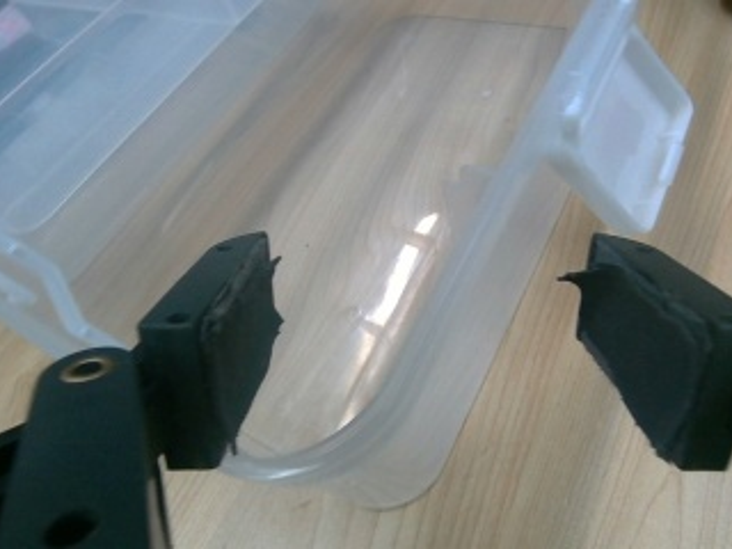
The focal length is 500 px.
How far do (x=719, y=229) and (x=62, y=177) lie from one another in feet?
1.326

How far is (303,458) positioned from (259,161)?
19.1cm

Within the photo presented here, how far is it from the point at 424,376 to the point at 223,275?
5.66 inches

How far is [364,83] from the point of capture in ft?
1.104

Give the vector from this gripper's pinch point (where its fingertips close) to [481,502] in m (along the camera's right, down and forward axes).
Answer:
(0.028, 0.079, 0.072)

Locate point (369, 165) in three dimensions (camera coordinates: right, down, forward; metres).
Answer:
(0.002, -0.064, 0.293)

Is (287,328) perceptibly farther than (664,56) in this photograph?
No

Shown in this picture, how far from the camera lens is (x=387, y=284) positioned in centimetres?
24.6

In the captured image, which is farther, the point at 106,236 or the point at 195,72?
the point at 195,72

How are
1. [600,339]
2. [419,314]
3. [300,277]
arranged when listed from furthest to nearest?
[300,277], [419,314], [600,339]

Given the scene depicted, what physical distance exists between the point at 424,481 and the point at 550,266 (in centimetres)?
11.2

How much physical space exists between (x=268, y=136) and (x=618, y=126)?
22.5 cm

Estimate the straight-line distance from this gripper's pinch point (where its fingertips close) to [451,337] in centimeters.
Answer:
11.5

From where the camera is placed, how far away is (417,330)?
227mm

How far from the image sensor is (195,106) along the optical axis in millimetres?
373

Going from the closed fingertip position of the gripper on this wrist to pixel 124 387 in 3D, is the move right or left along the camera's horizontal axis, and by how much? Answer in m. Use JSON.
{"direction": "left", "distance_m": 0.049}

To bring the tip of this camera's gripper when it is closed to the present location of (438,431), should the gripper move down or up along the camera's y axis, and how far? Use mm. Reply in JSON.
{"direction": "down", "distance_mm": 58}

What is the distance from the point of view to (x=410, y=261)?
250mm

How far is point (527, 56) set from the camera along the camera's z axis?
1.014 feet

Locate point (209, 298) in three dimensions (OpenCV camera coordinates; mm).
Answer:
(-25, 4, 81)

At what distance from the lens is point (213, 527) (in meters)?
0.206

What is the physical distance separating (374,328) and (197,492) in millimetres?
104

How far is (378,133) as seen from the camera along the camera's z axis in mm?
305

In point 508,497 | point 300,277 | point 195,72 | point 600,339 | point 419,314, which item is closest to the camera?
point 600,339

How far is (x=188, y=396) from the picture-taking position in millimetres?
77

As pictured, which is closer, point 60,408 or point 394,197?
point 60,408

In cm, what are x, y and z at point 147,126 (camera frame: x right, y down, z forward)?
(-16.2, -11.0, 37.4)
